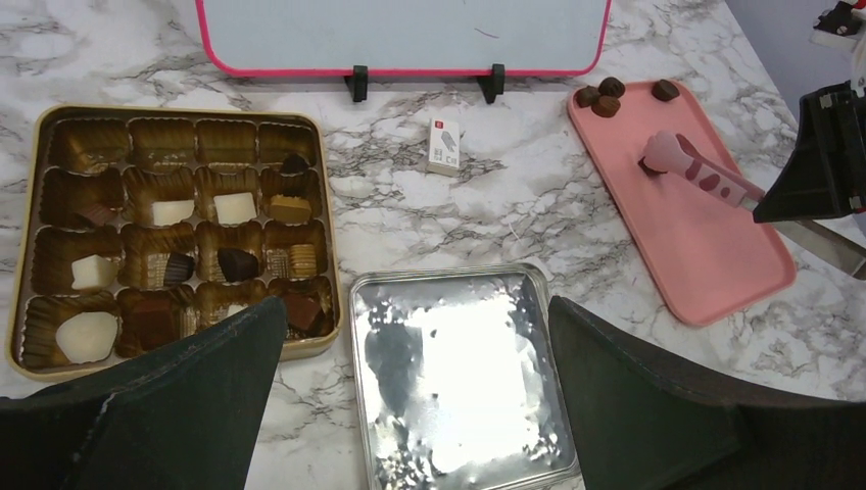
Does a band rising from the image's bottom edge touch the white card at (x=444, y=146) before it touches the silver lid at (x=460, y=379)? No.
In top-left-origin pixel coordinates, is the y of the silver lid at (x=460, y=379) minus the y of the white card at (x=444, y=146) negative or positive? Positive.
